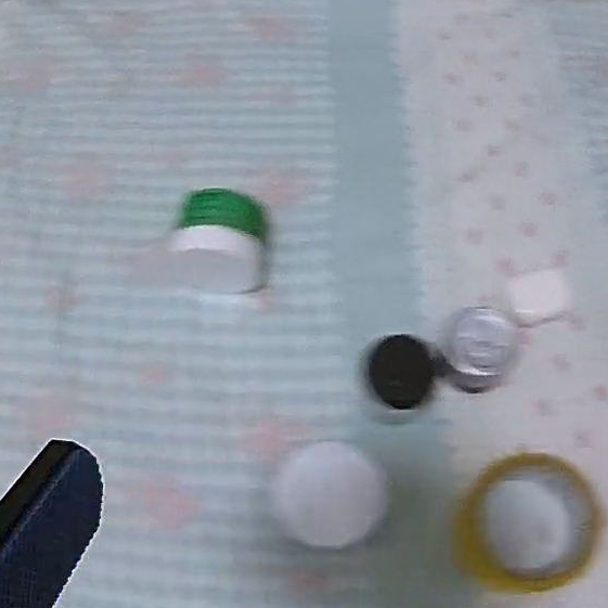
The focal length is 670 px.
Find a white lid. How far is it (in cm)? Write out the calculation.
Position in the image: (331, 494)
Endpoints: (272, 495), (388, 495)
Size in pixels = 388 − 272 = 116 px
Real size ≈ 7.4 cm
Depth = focal length × real size ÷ size in pixels = 670 × 7.4 ÷ 116 = 42.7 cm
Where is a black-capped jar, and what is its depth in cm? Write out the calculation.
Position in the image: (401, 370)
Endpoints: (366, 354), (434, 388)
Size in pixels = √((434 − 366)² + (388 − 354)²) = 76 px
Real size ≈ 5.2 cm
Depth = focal length × real size ÷ size in pixels = 670 × 5.2 ÷ 76 = 45.8 cm
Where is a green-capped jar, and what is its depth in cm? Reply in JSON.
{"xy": [219, 240], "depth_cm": 47.1}
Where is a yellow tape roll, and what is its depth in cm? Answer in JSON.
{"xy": [531, 521], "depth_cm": 43.6}
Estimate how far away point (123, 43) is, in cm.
63.6
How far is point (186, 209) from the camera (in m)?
0.481
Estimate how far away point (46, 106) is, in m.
0.585
